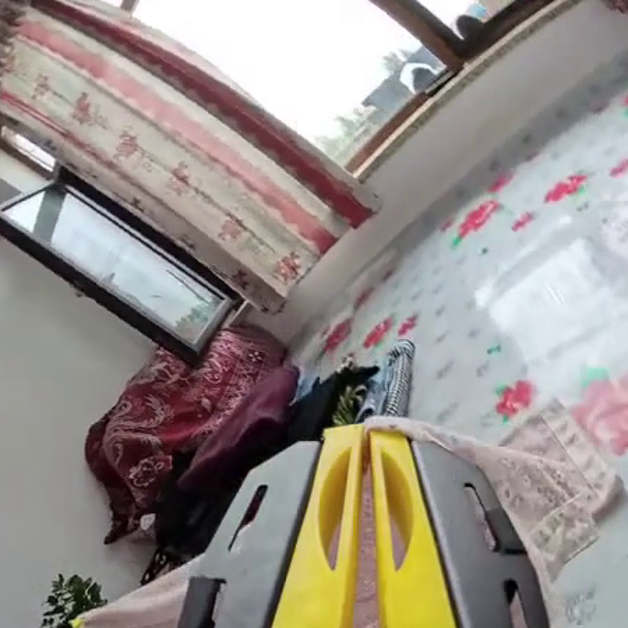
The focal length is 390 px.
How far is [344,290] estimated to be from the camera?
75.34 inches

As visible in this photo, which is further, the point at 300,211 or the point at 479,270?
the point at 300,211

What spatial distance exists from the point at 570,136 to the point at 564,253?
0.704m

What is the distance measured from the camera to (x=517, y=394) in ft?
1.858

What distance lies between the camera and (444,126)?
4.731ft

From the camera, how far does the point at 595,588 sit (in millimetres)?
255

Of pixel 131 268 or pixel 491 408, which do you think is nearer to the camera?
pixel 491 408

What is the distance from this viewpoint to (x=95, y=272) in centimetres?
189.5

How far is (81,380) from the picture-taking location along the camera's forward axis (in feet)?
6.216

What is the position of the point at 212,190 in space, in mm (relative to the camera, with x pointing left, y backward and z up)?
(435, -1704, 551)

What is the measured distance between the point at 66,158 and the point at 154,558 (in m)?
1.939

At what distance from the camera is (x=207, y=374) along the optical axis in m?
1.861

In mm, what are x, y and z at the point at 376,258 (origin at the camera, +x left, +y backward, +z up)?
(-273, -1786, 255)

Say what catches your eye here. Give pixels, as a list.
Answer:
- pants (524, 466)

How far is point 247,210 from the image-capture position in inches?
68.27

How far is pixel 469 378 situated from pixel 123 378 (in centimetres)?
191.1

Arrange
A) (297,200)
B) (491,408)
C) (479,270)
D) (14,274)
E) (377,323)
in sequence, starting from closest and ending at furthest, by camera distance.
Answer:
1. (491,408)
2. (479,270)
3. (377,323)
4. (297,200)
5. (14,274)

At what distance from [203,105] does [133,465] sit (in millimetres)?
1498
